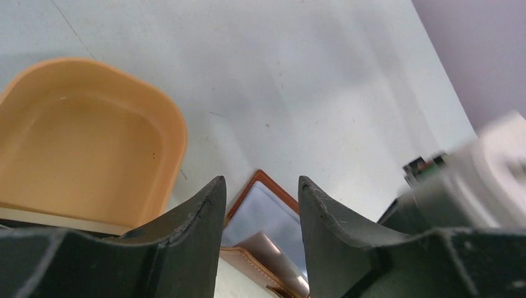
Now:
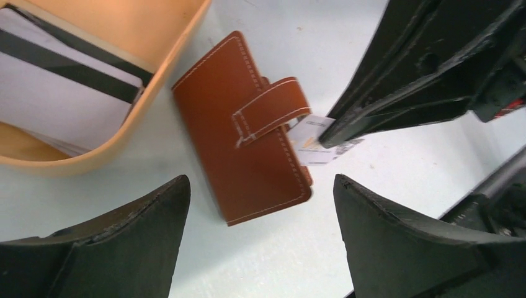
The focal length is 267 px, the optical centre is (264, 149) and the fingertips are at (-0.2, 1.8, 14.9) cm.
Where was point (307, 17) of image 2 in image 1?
[277, 111]
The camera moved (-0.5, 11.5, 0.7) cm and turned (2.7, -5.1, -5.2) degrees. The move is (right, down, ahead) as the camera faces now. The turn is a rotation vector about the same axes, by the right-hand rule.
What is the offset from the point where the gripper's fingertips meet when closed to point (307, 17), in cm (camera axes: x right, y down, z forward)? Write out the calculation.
Match in image 1: (277, 111)
Lens distortion: small
Without the rotation = (277, 111) rotated by (-2.7, 5.1, 5.2) degrees = (304, 126)
Shift in y = 126 - 17 = 109 px
Pixels from centre = 126 - 149 = -23 px
Depth = (focal length * move down - pixels from centre * move ahead) / shift = (267 * 11.5 - (-23) * 0.7) / 109 = (3070.5 - (-16.1)) / 109 = 3086.6 / 109 = 28.3 cm
Right of the camera ≈ 4.7 cm
Down from the camera ≈ -14.1 cm
Offset = (right, down, depth) - fingertips = (4.7, -14.1, 28.3) - (-0.2, 1.8, 14.9) = (4.9, -15.9, 13.4) cm
If I closed now, would that point be between the fingertips? no
